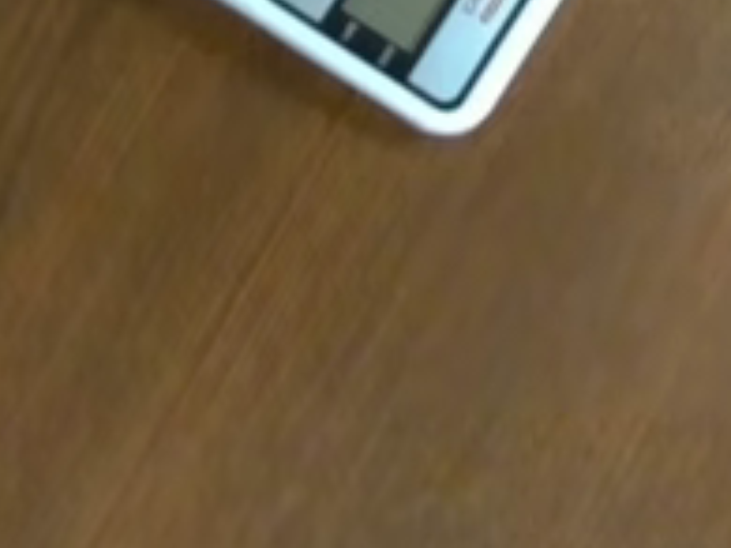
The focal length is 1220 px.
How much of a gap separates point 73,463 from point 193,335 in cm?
4.4

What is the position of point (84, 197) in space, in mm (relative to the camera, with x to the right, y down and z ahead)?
(-71, -20, 311)

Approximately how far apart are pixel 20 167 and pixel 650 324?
0.163m

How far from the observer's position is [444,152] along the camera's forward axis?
0.998ft

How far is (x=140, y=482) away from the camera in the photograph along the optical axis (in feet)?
1.032

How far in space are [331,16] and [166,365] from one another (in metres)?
0.097

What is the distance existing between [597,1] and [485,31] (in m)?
0.034

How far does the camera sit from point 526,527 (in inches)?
12.17

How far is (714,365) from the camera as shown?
0.996 ft

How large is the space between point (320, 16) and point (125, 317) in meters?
0.091

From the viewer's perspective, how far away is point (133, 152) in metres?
0.309

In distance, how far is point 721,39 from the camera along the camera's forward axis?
298 mm

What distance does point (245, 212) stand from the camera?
308mm

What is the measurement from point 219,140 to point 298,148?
0.020m

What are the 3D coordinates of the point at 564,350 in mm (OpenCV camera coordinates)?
(50, 18, 306)

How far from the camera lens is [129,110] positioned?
30.8cm

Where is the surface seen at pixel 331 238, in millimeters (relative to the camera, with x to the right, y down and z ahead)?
(-8, -10, 307)

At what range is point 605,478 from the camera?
307mm
